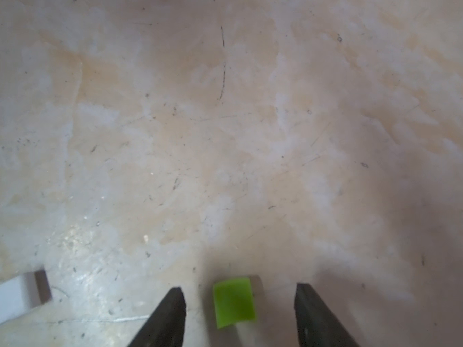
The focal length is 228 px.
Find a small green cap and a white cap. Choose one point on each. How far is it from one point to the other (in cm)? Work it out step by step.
Small green cap: at (233, 301), depth ≈ 10.6 cm
White cap: at (15, 298), depth ≈ 10.5 cm
Offset across the image ≈ 10.0 cm
Depth offset = 10.6 − 10.5 = 0.1 cm
Total distance = √(offset across the image² + depth offset²) = √(10.0² + 0.1²) = 10.0 cm
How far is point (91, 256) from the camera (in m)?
0.117
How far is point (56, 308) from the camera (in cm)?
11.1
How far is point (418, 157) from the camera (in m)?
0.130
